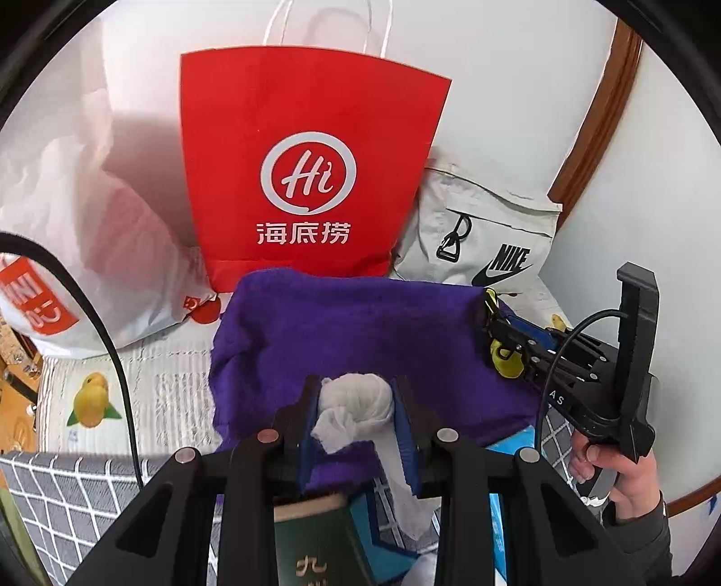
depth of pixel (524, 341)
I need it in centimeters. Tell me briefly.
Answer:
20.3 cm, roughly.
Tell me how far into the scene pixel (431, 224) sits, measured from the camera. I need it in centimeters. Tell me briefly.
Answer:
I'd estimate 32.8 cm.
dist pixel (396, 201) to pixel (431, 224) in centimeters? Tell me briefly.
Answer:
Just about 8.2 cm.
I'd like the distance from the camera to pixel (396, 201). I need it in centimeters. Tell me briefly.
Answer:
That's 26.5 cm.
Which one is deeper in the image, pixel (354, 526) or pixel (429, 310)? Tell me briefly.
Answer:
It would be pixel (429, 310).
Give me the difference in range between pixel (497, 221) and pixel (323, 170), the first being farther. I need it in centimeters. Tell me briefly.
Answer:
11.1 cm.
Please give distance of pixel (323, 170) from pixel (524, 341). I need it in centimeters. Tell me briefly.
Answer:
That's roughly 22.7 cm.
